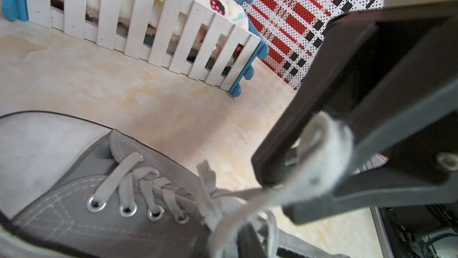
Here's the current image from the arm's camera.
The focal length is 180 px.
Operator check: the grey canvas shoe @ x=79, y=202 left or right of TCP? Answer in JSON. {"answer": "left"}
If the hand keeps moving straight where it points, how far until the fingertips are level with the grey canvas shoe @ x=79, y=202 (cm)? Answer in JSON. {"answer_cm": 0.8}
